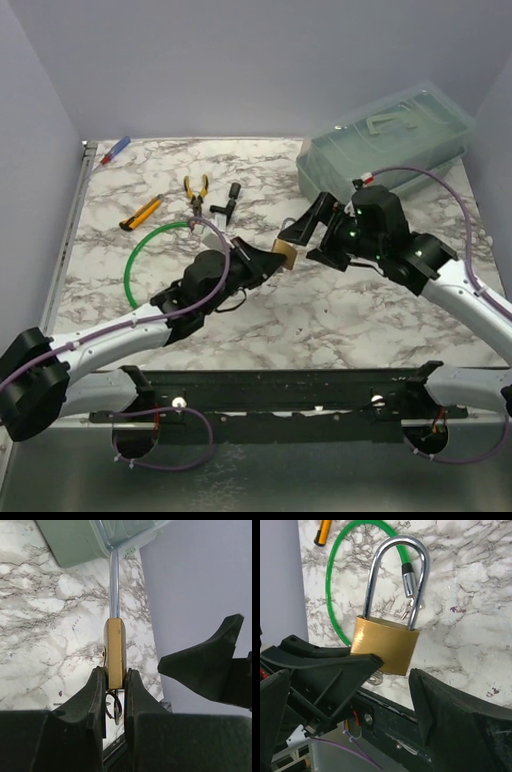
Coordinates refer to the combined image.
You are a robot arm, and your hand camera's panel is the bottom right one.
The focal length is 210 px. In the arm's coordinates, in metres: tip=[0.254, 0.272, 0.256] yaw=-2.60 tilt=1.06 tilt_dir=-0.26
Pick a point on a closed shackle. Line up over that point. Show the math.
Closed shackle: at (402, 540)
Going straight down, the gripper lands at: (401, 661)
Gap right in the image ≈ 0.008 m
Gap up in the image ≈ 0.095 m
Image right, in the arm's axes = (cos(yaw), sin(yaw)) = (cos(-2.60), sin(-2.60)) = (-0.857, -0.516)
Image up, in the arm's axes = (-sin(yaw), cos(yaw)) = (0.516, -0.857)
Move = gap right × image right + gap up × image up = 0.008 × (-0.857, -0.516) + 0.095 × (0.516, -0.857) = (0.042, -0.086) m
Goal = tip + move = (0.254, 0.272) + (0.042, -0.086) = (0.296, 0.186) m
Distance to move = √(0.042² + (-0.086)²) = 0.096 m
Already lined up (within 0.02 m)? 0.096 ≥ 0.02, so no
